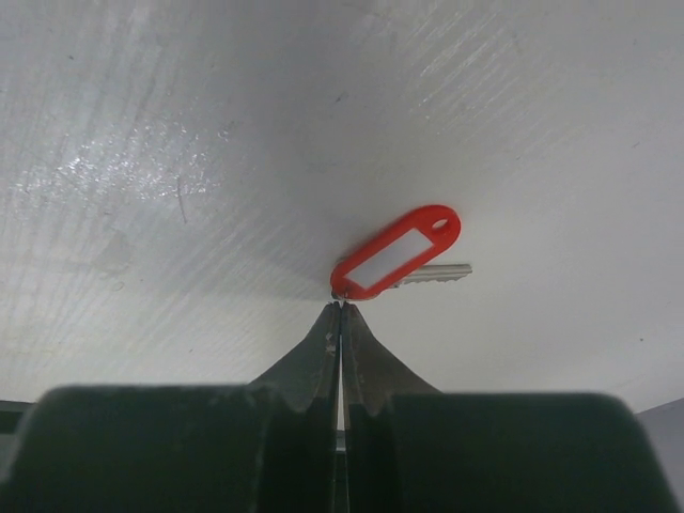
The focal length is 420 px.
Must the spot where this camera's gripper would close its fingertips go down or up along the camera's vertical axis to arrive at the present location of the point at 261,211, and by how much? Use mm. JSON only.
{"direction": "up", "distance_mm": 32}

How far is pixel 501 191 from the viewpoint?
126mm

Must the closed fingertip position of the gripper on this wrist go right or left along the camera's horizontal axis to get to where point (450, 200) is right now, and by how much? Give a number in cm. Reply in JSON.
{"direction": "right", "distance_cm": 3.4}

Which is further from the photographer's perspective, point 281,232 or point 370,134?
point 281,232

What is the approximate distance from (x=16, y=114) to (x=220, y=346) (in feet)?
0.369

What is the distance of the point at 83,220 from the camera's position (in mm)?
110

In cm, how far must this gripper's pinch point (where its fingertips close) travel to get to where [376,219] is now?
3.9

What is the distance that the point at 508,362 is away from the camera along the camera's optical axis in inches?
9.51

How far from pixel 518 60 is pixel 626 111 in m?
0.040

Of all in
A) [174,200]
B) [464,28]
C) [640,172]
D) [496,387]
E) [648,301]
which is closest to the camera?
[464,28]

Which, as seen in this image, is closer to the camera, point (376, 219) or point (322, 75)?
point (322, 75)

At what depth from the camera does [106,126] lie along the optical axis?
90 mm

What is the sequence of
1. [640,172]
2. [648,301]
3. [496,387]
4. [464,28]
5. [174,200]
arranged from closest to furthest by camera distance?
[464,28] < [174,200] < [640,172] < [648,301] < [496,387]

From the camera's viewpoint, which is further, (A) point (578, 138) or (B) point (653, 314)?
(B) point (653, 314)

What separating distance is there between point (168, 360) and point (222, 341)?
28 mm

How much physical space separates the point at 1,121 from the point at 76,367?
0.118 meters

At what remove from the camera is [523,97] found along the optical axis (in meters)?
0.101

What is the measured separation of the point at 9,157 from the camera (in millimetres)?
92

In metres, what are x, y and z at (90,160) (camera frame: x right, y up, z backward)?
(-0.059, 0.023, -0.096)

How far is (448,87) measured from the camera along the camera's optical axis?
3.76 inches

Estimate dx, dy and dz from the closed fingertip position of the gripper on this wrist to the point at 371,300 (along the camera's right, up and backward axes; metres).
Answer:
(0.013, 0.002, -0.016)

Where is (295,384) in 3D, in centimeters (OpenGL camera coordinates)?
(-0.9, -2.3, -7.8)

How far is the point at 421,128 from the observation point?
104 millimetres

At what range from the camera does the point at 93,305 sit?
0.139 meters

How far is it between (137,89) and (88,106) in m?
0.011

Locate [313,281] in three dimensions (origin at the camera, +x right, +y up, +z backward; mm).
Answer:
(-10, -7, -148)
